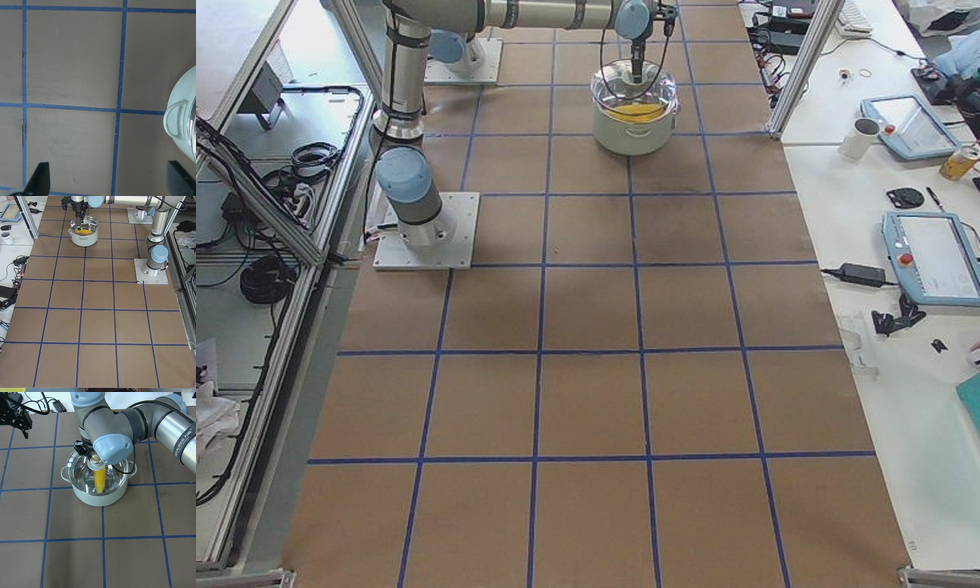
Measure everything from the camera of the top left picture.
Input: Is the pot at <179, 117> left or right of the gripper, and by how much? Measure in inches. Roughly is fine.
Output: Estimate: 6 in to the right.
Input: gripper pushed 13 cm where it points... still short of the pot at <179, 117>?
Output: yes
